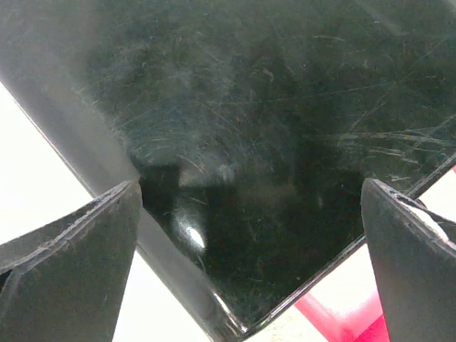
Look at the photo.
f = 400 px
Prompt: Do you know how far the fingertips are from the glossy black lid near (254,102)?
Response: 33 millimeters

